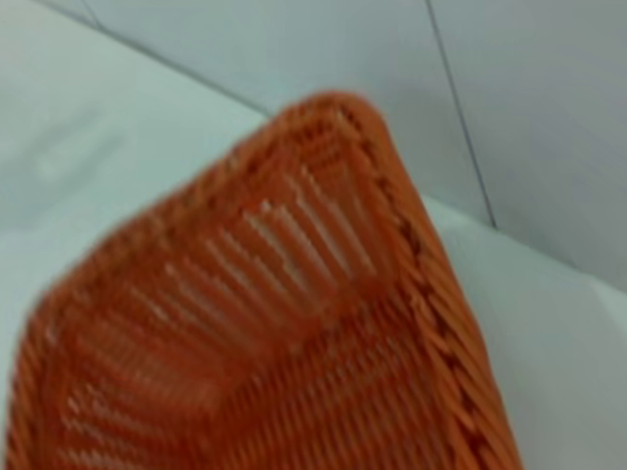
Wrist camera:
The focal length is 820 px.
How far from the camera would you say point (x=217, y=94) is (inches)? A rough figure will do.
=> 22 inches
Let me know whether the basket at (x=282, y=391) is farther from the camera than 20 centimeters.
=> yes
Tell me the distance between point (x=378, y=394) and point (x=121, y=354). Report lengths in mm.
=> 120 millimeters
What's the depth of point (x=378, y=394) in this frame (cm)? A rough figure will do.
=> 37 centimeters
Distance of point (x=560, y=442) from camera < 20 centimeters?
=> no
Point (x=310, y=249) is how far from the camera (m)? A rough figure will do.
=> 0.38 meters
